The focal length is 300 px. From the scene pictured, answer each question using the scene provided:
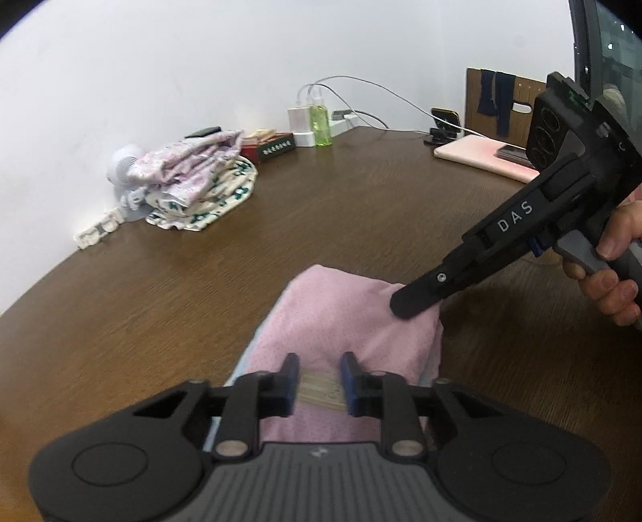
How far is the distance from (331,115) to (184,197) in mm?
489

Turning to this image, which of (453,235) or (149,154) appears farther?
(149,154)

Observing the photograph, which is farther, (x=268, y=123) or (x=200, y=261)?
(x=268, y=123)

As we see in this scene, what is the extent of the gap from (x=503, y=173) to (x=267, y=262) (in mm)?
380

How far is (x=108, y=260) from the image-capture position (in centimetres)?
36.2

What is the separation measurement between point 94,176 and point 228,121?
30.7 centimetres

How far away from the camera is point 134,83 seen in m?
0.37

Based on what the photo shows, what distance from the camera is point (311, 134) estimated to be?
1.858 feet

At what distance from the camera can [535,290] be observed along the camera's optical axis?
201 millimetres

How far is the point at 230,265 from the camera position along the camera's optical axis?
291 millimetres

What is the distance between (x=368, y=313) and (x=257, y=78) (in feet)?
2.06

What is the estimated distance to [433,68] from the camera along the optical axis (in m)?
0.85

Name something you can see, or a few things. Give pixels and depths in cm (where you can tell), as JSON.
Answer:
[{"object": "green bottle", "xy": [321, 125], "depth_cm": 55.5}, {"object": "beige label", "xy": [321, 392]}, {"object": "brown wooden table", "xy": [361, 209], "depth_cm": 33.6}, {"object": "phone", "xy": [513, 156], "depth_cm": 38.5}, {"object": "folded pink garment", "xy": [341, 321], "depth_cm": 18.2}]

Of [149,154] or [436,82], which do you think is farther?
[436,82]

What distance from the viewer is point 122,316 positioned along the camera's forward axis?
0.26 meters

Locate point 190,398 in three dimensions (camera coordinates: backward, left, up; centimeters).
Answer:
(-8.2, 4.0, -3.3)

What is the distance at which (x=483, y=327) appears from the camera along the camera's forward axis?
18.7 cm

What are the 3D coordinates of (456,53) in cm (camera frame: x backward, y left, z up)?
(-78.9, -52.9, 92.7)
